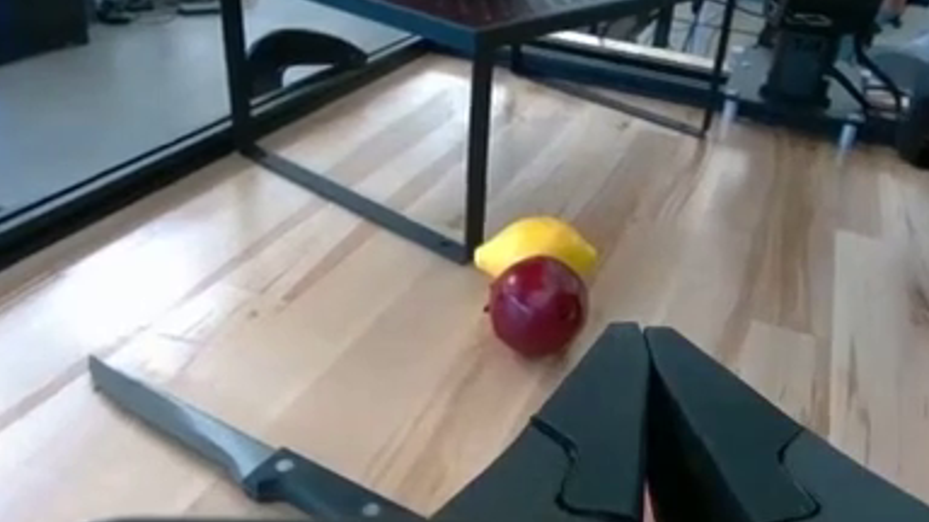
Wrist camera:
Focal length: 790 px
> In the picture, if the knife @ (274, 472) slid a little to the left, would the sideways gap between the knife @ (274, 472) and the red fruit @ (538, 305) widen?
Yes
> Mirror the photo across its vertical centre line. From the red fruit @ (538, 305), which way is the knife @ (274, 472) now, right or left?
Right
